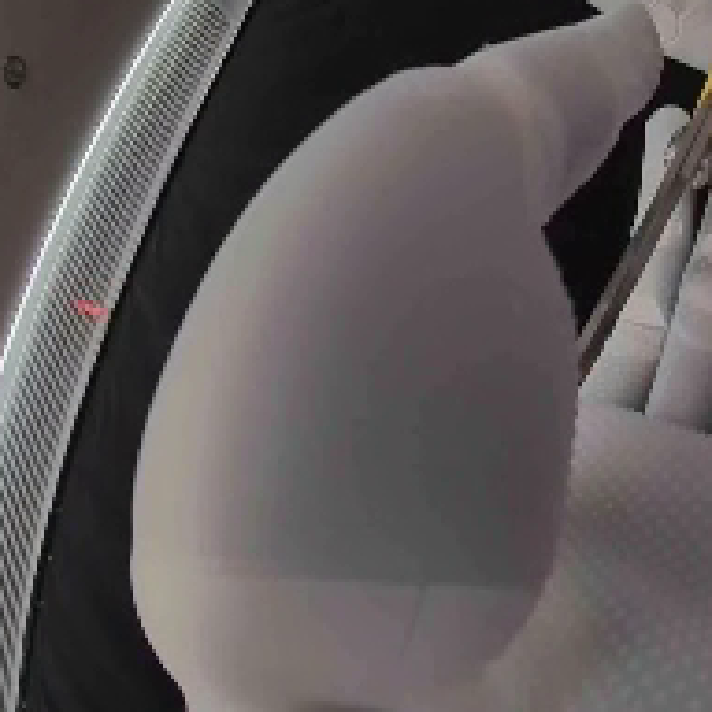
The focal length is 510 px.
camera to pixel x=235, y=176 distance pls
Give it in metres. Just the number. 1.21
depth from camera for pixel x=87, y=27
Give it in metres. Just the number. 1.21
Which is more close to camera, pixel x=257, y=16 or pixel x=213, y=176? pixel x=213, y=176
Compute the depth of pixel x=190, y=50 in camera coordinates. Give it in metres. Just the number. 1.46
